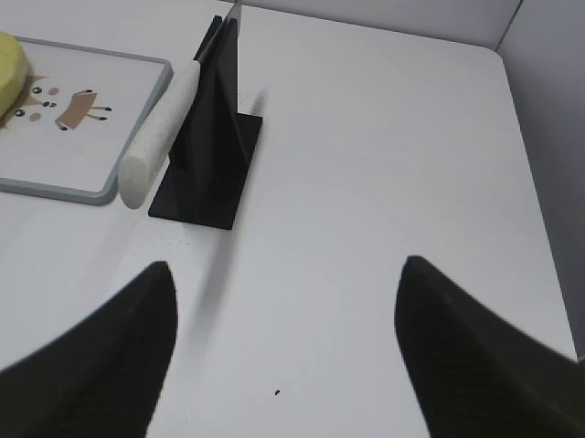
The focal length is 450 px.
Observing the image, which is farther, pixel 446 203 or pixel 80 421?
pixel 446 203

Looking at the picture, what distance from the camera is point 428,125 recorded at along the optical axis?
0.532 metres

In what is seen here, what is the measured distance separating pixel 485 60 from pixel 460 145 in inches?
7.56

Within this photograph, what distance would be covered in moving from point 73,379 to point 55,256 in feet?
1.148

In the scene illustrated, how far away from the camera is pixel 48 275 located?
0.366 meters

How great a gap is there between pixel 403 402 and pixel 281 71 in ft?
1.321

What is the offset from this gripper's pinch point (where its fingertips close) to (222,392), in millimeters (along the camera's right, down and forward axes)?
(-50, 112, 203)

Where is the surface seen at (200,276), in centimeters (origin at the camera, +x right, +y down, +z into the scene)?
(-7.9, 6.3, 38.0)

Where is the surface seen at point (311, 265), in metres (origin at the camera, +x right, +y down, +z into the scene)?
(0.015, 0.057, 0.397)

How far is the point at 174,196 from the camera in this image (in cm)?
42.2

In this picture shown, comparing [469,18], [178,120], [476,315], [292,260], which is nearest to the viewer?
[476,315]

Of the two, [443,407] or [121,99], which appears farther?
[121,99]

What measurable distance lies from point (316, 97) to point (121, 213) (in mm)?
267

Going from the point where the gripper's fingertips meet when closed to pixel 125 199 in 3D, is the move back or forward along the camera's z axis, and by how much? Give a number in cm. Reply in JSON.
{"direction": "forward", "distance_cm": 14.6}

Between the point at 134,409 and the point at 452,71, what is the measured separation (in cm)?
61.0

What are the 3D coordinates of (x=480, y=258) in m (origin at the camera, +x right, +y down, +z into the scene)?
(0.173, 0.053, 0.421)

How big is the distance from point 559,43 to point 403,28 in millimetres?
207

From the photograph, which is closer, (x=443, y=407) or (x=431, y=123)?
(x=443, y=407)

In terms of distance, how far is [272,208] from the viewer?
0.431m

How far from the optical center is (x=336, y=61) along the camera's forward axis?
1.942ft

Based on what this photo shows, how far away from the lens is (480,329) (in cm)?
8.4

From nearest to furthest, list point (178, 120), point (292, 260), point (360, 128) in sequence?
point (178, 120) < point (292, 260) < point (360, 128)

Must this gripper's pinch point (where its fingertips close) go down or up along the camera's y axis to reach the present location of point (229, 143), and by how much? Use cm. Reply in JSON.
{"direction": "up", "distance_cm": 8.2}

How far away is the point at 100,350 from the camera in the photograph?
0.077 metres

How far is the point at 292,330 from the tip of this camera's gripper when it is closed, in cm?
24.9

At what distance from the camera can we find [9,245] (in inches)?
14.94

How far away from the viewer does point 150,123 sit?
0.280m
